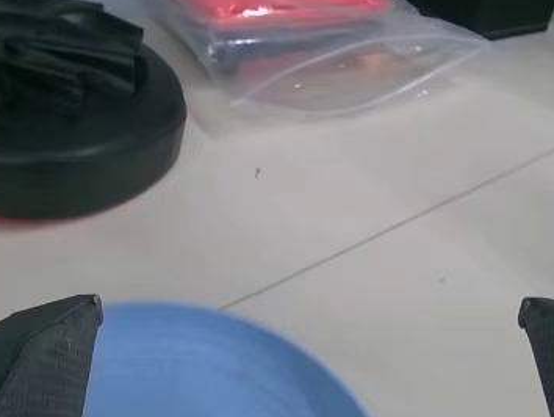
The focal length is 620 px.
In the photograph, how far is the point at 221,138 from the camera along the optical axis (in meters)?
0.450

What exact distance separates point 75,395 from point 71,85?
1.026 ft

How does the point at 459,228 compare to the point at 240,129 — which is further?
the point at 240,129

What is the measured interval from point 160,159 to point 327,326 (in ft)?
0.538

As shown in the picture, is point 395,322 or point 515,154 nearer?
point 395,322

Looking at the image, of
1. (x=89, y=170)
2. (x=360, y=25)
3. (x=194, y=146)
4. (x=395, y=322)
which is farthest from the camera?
(x=360, y=25)

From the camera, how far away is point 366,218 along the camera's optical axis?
385 mm

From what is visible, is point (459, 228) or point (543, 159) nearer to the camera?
point (459, 228)

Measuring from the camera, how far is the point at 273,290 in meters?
0.321

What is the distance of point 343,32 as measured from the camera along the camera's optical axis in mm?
518

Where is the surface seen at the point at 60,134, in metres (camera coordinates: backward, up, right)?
(-0.360, 0.042, -0.125)

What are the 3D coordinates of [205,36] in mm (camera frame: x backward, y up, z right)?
(-493, 131, -55)

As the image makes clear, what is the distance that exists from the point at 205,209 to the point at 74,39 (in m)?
0.137

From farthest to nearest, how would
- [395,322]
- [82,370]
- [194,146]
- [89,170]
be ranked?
[194,146], [89,170], [395,322], [82,370]

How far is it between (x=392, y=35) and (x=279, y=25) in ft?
0.303

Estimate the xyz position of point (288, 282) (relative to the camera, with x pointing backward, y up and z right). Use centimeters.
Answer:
(-32.7, -4.0, 0.6)

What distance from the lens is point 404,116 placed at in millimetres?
499

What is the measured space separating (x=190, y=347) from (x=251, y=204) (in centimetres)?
13.5

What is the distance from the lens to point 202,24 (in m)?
0.501

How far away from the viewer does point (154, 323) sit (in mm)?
280

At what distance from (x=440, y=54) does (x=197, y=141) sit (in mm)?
237

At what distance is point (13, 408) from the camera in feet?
0.219

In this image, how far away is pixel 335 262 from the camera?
0.346 meters
